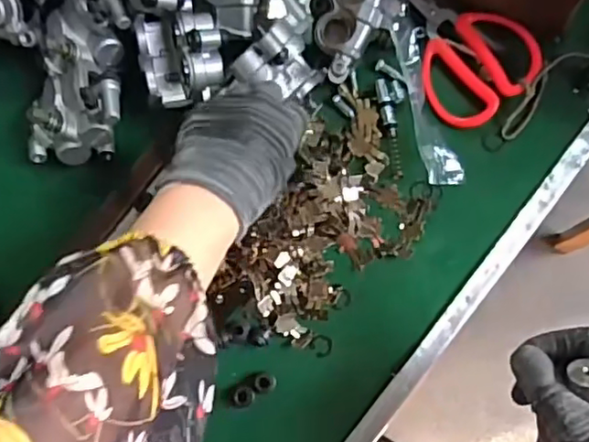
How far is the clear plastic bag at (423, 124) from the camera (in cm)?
52.5
